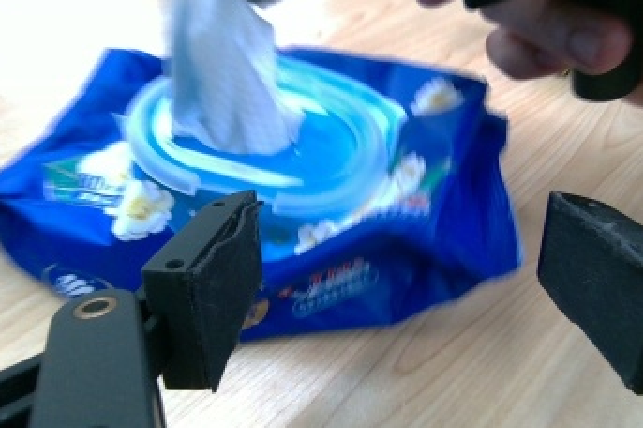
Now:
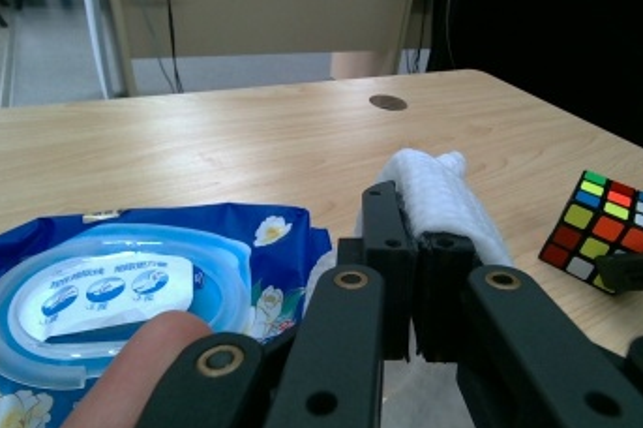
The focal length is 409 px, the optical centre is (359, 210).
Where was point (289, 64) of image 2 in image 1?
out of view
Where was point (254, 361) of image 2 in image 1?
on the gripper
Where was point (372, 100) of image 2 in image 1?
out of view
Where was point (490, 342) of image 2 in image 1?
on the gripper
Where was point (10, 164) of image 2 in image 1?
out of view
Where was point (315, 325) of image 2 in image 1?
on the gripper
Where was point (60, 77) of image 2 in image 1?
out of view
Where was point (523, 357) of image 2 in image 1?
on the gripper
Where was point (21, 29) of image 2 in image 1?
out of view
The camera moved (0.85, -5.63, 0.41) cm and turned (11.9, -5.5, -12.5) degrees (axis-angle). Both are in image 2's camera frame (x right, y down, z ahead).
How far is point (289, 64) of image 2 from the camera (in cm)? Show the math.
Match in image 1: out of view, so can't triangulate
Depth ≈ 193.9 cm
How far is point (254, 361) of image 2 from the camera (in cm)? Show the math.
Match in image 1: it moves with the camera, so can't triangulate
Depth ≈ 5.7 cm
